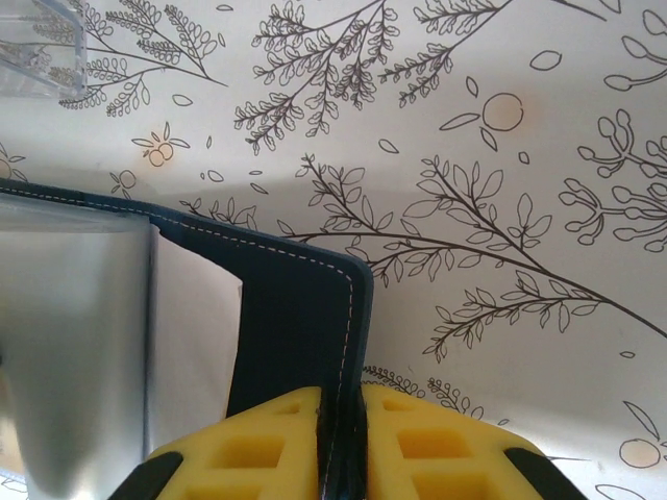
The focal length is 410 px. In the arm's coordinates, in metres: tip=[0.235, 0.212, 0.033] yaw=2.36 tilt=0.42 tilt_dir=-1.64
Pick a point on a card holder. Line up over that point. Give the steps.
Card holder: at (297, 313)
Spot straight below the gripper: (345, 397)
Error right in the picture ≈ -0.014 m
Error up in the picture ≈ 0.018 m
Picture right, in the arm's axes = (cos(yaw), sin(yaw)) = (cos(2.36), sin(2.36)) = (-0.710, 0.704)
Picture up, in the arm's axes = (-sin(yaw), cos(yaw)) = (-0.704, -0.710)
Move = error right × picture right + error up × picture up = -0.014 × (-0.710, 0.704) + 0.018 × (-0.704, -0.710) = (-0.003, -0.023) m
Target = tip + move = (0.235, 0.212) + (-0.003, -0.023) = (0.232, 0.189) m
Distance to move = √((-0.003)² + (-0.023)²) = 0.023 m
Lined up to begin with (within 0.02 m)? 0.023 ≥ 0.02, so no
